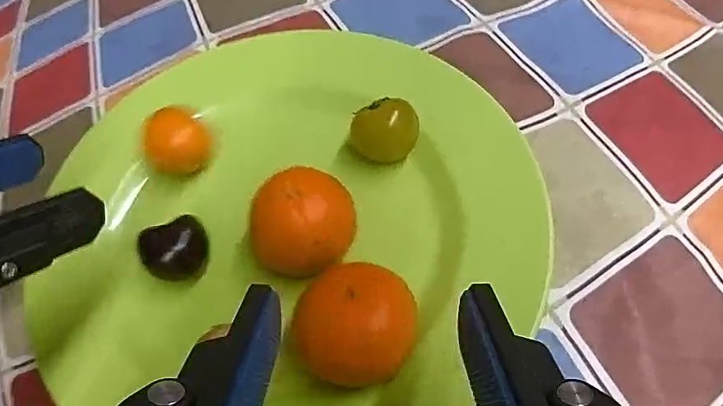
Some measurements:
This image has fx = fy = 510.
> distance from camera to the plate? [cm] Number only.
19.4
> The green fruit at (382, 133) and the plate at (460, 215): distance? [cm] Number only.
4.6
> Measure the width of the green fruit at (382, 133) from the image. [cm] Number only.
2.9
